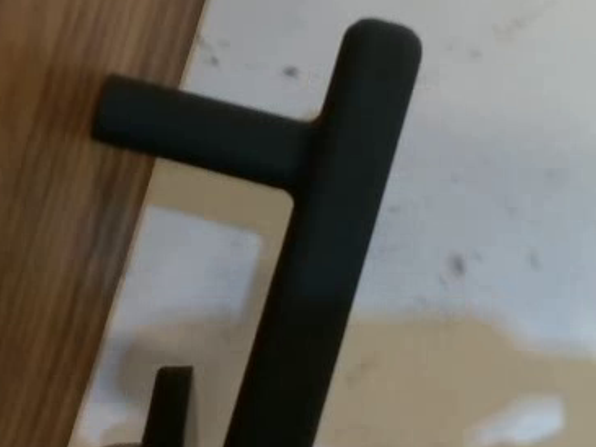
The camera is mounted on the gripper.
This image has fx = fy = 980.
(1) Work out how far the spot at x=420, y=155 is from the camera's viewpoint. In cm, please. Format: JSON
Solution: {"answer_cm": 24.6}
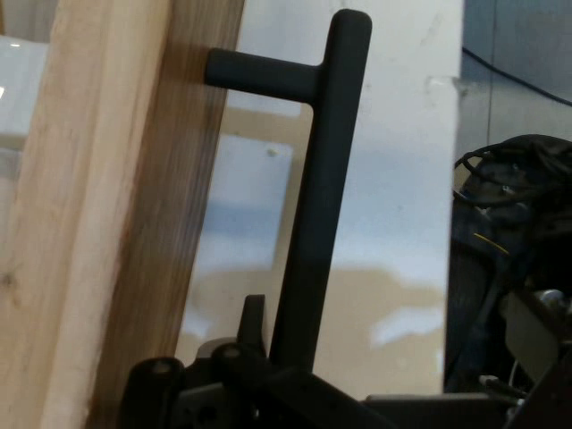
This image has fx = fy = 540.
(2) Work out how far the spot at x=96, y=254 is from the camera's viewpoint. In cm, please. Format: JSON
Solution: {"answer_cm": 11.1}
